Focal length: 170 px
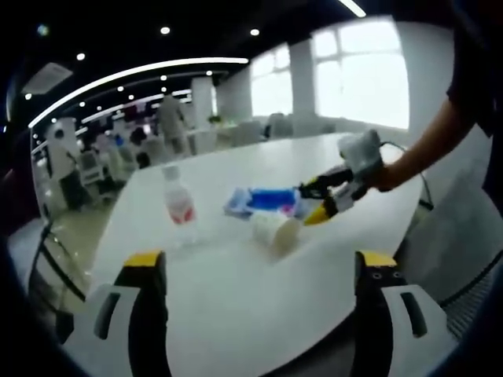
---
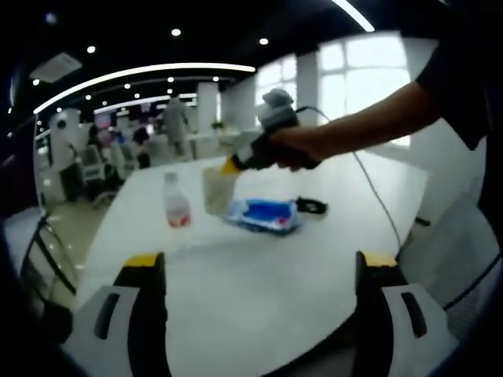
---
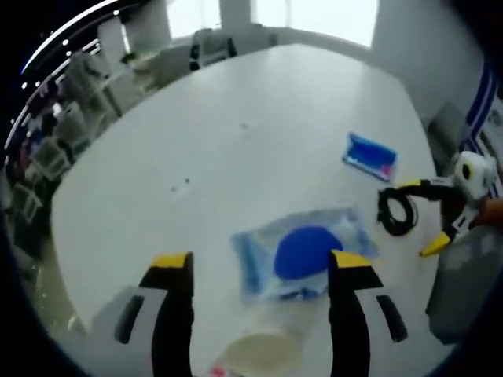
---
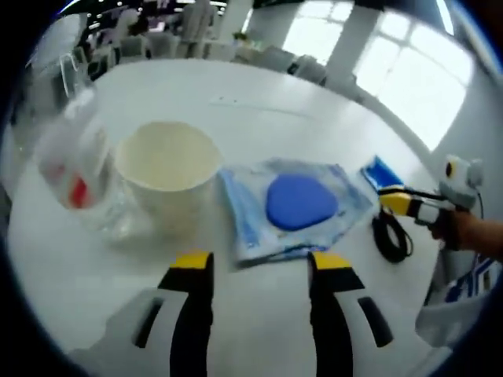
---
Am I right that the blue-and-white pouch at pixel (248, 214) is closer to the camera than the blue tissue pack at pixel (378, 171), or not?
yes
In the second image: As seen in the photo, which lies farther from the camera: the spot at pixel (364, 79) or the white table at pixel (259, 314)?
the spot at pixel (364, 79)
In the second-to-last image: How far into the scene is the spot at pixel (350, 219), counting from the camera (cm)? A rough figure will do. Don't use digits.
twenty-four centimetres
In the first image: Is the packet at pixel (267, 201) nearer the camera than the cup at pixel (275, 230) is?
no
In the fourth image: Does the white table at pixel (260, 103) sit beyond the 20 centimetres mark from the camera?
yes
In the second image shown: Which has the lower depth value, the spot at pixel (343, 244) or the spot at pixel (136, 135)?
the spot at pixel (343, 244)
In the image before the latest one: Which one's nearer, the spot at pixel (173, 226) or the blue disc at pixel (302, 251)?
the blue disc at pixel (302, 251)
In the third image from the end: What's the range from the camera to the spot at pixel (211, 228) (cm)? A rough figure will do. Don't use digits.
forty centimetres
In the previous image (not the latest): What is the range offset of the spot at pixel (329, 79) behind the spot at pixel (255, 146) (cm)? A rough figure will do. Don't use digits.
twenty-six centimetres
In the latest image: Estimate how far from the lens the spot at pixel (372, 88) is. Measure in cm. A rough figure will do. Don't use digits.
one hundred seventy-nine centimetres
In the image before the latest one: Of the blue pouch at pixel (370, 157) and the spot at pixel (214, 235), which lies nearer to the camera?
the spot at pixel (214, 235)
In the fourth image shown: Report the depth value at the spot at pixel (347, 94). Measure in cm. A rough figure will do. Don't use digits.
one hundred thirty-seven centimetres
